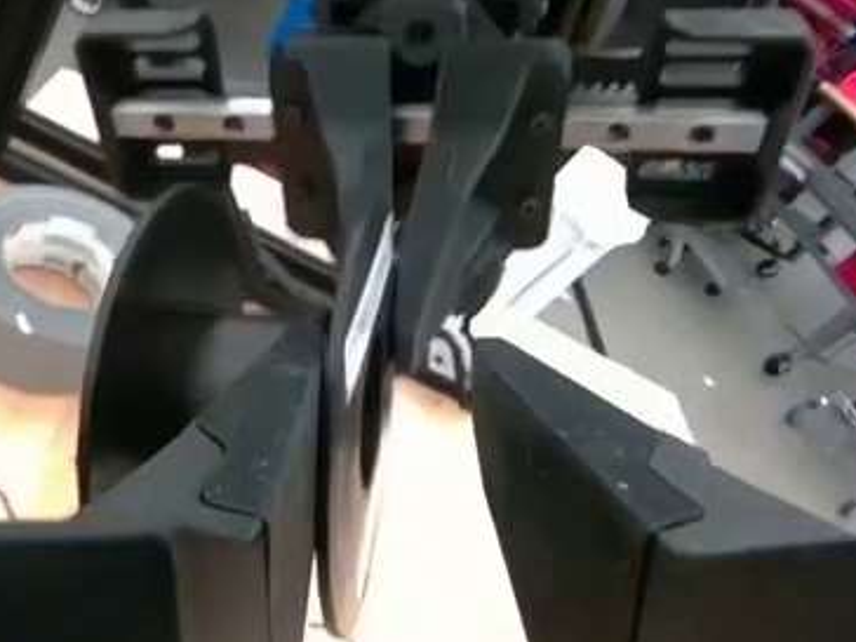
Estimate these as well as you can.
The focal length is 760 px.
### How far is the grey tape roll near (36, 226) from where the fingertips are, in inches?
17.0

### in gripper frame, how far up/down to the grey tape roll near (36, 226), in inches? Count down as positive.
4.4

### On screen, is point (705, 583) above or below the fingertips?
below

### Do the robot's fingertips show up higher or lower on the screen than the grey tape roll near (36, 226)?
lower

